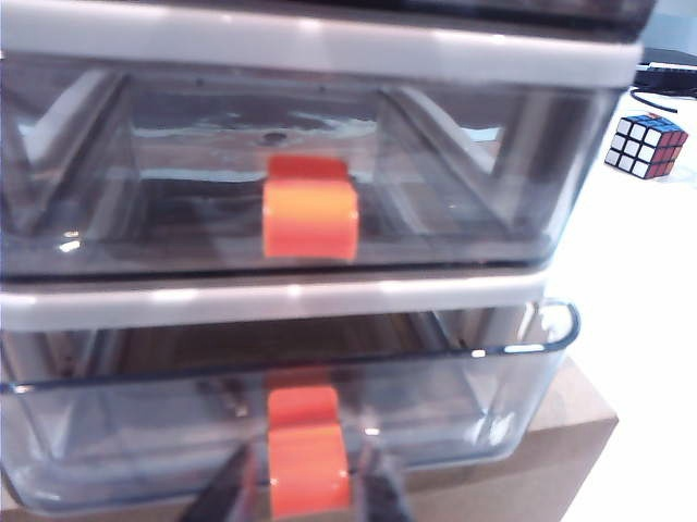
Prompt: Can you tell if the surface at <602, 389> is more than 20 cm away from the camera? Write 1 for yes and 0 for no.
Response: 1

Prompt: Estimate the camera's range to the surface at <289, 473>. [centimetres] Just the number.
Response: 9.8

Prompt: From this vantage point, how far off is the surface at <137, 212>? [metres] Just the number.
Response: 0.094

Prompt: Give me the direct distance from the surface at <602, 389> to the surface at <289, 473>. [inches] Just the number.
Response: 10.2

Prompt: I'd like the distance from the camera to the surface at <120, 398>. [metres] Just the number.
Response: 0.103

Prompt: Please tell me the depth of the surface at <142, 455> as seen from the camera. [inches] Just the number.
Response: 4.4

